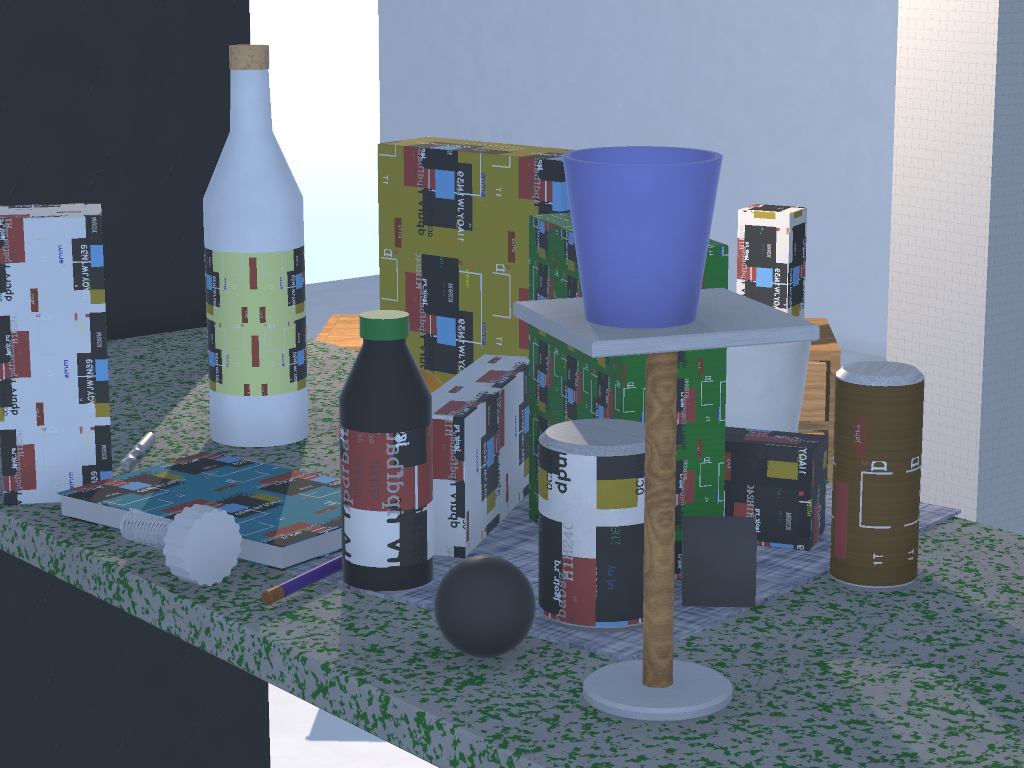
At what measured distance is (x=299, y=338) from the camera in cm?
172.9

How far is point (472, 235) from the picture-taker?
5.544 ft

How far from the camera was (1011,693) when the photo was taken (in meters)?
1.201

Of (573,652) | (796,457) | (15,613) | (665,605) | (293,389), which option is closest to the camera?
(665,605)

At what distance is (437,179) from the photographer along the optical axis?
67.02 inches

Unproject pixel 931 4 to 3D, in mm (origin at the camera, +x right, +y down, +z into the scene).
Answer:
(551, -499, 2971)

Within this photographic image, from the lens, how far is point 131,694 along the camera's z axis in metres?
2.207

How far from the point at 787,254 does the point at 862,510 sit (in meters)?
1.932

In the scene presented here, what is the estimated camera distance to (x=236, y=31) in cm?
215.4

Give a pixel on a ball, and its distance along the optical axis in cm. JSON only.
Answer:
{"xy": [484, 606], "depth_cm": 122.9}

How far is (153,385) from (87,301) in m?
0.395

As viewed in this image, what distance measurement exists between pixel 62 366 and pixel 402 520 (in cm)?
32.3

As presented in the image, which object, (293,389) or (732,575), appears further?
(293,389)

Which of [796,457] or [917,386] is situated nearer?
[917,386]

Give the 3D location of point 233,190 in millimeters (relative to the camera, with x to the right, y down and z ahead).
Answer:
(-208, -145, 1688)

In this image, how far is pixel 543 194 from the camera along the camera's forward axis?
1.640m

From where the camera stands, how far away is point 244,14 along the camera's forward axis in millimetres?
2157

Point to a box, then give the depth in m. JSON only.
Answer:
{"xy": [52, 352], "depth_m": 1.549}

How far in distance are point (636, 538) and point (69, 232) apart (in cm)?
48.7
